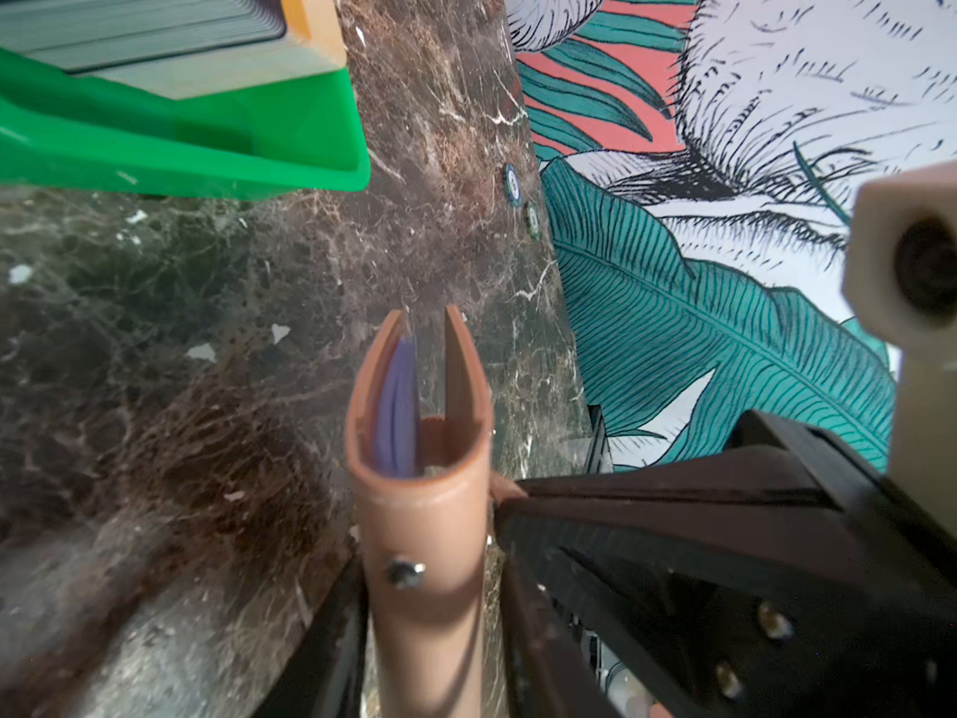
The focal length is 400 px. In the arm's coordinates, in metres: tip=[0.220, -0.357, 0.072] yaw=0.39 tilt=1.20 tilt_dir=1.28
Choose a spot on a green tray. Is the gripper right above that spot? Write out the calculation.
Green tray: at (21, 123)
Spot straight below the gripper: (428, 579)
Gap right in the picture ~ -0.082 m
Gap up in the picture ~ 0.065 m
Picture right, in the arm's axes = (cos(yaw), sin(yaw)) = (cos(0.39), sin(0.39)) = (0.925, 0.380)
Picture up, in the arm's axes = (-sin(yaw), cos(yaw)) = (-0.380, 0.925)
Move = gap right * picture right + gap up * picture up = -0.082 * (0.925, 0.380) + 0.065 * (-0.380, 0.925) = (-0.101, 0.029) m
Target = tip + move = (0.220, -0.357) + (-0.101, 0.029) = (0.119, -0.328) m
Length of the move = sqrt((-0.101)**2 + 0.029**2) = 0.105 m
Lined up (within 0.02 m)? 0.105 >= 0.02, so no
